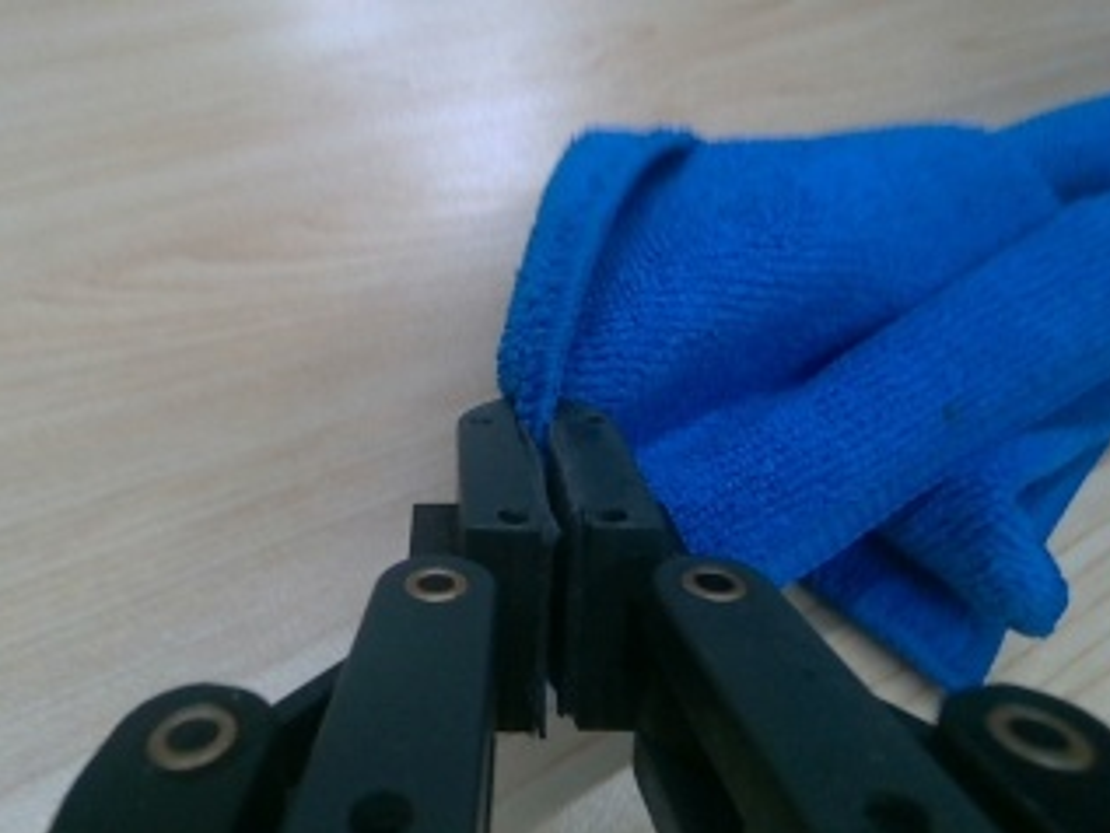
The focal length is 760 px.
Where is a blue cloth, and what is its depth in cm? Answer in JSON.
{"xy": [866, 316], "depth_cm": 12.0}
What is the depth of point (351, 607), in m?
0.139
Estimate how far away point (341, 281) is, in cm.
18.7
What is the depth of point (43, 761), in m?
0.120
